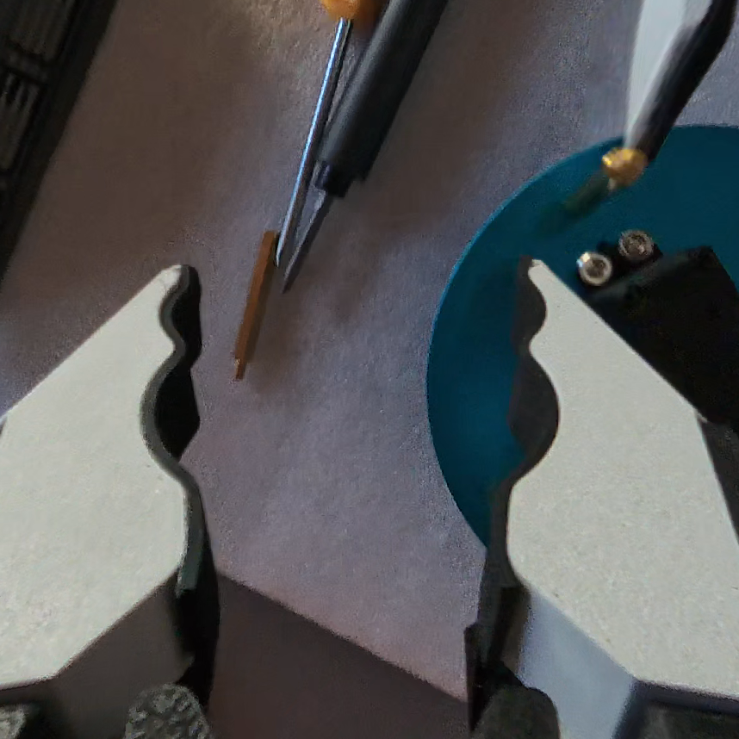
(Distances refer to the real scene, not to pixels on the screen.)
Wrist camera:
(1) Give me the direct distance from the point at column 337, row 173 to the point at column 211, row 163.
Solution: Roughly 4.4 cm.
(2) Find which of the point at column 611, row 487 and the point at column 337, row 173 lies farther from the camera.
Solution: The point at column 337, row 173.
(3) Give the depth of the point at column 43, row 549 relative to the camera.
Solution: Roughly 7.6 cm.
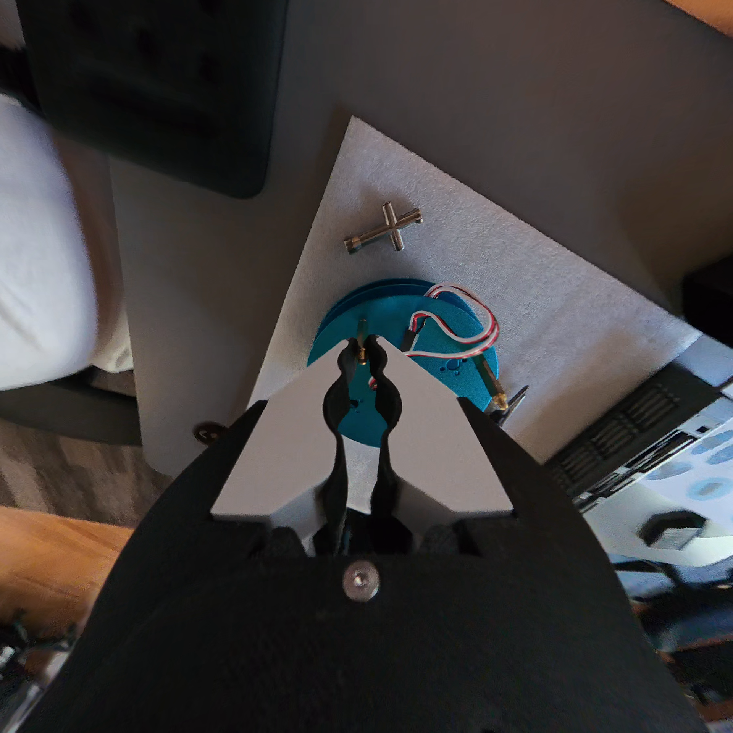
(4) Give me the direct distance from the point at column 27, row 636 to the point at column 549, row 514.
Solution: Roughly 422.7 cm.
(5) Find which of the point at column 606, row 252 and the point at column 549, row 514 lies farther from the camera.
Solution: The point at column 606, row 252.
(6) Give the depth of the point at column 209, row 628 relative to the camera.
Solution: Roughly 4.5 cm.
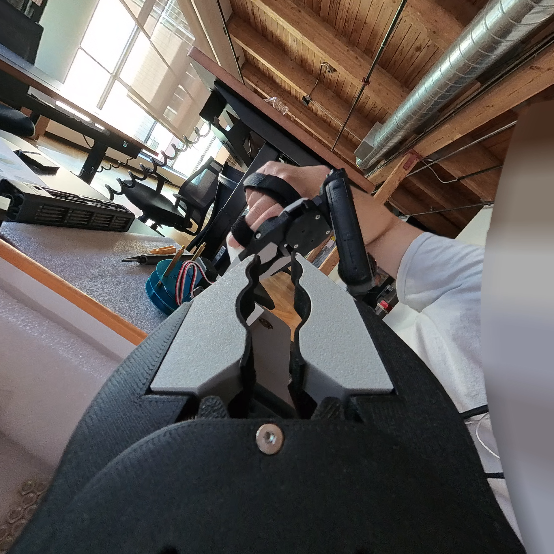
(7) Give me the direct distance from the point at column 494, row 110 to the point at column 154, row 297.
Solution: Roughly 327.5 cm.
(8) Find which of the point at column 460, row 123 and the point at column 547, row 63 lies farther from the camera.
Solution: The point at column 460, row 123.
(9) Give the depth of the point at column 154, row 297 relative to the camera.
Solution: Roughly 28.4 cm.
